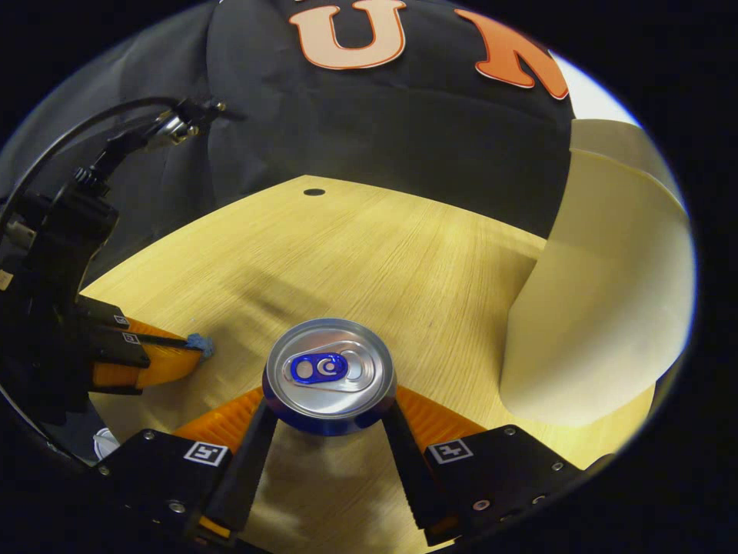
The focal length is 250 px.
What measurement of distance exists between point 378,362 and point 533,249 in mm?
525

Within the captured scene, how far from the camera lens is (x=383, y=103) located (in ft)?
1.400

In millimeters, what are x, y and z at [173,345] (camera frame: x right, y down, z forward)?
(-171, 70, 159)

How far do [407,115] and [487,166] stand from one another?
214 mm

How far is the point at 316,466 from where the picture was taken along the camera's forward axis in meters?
0.134

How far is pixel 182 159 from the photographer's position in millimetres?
430

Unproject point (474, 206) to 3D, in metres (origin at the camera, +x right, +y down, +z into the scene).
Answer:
(0.269, -0.195, 0.548)

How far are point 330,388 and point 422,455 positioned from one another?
5.2 centimetres

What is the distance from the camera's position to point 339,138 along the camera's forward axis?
557 mm

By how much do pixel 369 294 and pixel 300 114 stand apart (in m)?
0.608

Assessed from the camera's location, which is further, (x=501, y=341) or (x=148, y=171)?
(x=148, y=171)

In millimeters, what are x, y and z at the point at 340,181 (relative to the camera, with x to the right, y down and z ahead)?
(-74, -317, 664)

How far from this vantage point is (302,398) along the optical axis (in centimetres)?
9.0

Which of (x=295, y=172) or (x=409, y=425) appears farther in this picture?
(x=295, y=172)

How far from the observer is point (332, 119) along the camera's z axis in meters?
0.513

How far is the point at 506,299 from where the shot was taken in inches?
12.71

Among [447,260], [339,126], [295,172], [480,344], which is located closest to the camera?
[480,344]

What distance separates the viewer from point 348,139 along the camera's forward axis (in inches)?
21.70

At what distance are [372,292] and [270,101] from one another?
2.088 ft

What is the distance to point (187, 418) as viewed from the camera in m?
0.141

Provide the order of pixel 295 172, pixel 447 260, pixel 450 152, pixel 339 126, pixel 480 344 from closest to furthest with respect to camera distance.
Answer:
pixel 480 344 → pixel 447 260 → pixel 450 152 → pixel 339 126 → pixel 295 172

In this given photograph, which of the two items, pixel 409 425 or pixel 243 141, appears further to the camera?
pixel 243 141

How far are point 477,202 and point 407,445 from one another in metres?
0.595
